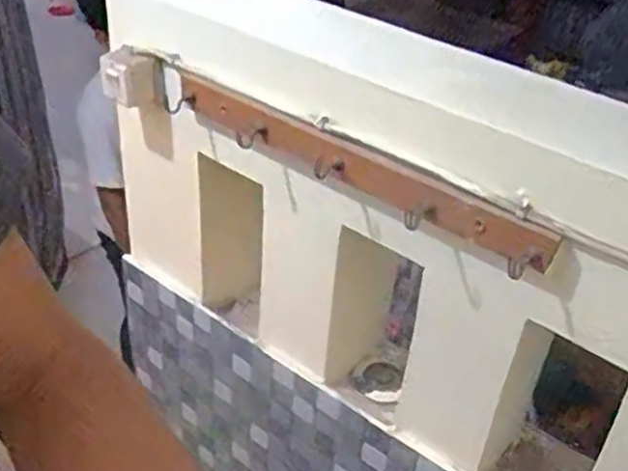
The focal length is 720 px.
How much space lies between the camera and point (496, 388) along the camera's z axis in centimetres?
79.3

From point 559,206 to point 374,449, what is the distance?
1.542 feet

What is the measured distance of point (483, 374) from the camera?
0.796 m

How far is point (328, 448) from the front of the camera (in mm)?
1015

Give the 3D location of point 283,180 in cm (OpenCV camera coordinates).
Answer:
(-3.7, -6.6, 87.2)

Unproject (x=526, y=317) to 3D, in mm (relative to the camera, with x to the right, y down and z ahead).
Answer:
(214, 83, 715)

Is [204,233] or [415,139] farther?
[204,233]

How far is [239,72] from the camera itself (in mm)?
847

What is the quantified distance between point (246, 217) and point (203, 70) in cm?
20.0

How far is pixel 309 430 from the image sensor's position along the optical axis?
3.383ft

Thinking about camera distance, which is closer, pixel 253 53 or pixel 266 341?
pixel 253 53

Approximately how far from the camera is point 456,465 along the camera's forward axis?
2.933 feet

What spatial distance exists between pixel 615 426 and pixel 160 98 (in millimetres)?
663

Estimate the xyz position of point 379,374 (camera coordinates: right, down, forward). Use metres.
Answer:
(0.095, 0.203, 1.031)

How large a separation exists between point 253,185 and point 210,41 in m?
0.181

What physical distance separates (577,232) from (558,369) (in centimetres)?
16.4

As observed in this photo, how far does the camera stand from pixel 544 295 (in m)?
0.689

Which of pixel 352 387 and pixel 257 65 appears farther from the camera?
pixel 352 387

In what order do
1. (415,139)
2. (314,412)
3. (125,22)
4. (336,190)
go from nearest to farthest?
(415,139), (336,190), (125,22), (314,412)

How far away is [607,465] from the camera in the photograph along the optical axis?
71.7 cm

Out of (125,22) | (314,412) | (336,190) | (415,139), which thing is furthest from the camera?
(314,412)

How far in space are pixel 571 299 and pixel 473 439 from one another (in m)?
0.281

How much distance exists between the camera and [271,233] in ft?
3.090
